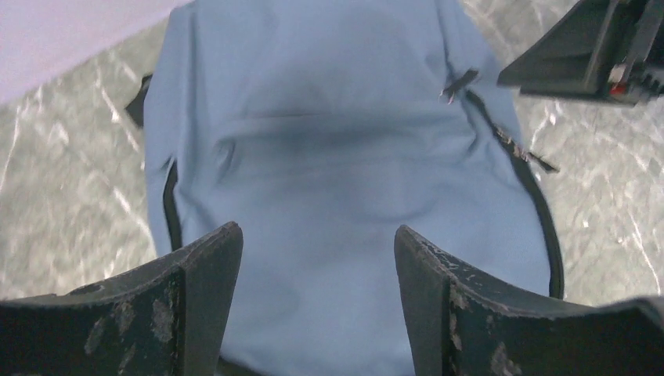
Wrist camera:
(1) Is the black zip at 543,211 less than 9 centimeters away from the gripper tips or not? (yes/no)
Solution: No.
